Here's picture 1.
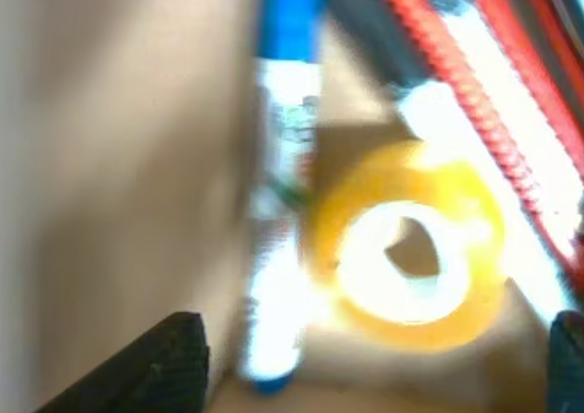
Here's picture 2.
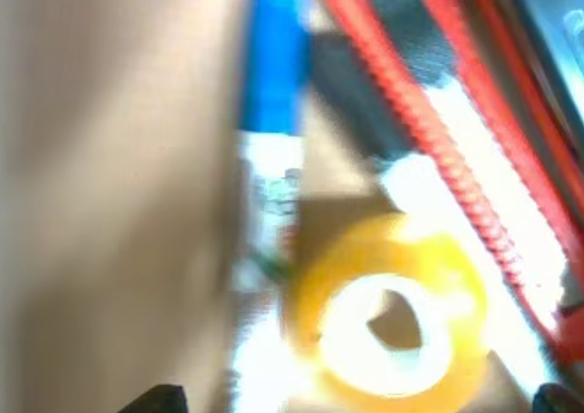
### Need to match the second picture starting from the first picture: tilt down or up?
Up

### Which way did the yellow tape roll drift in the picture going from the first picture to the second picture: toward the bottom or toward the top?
Toward the bottom

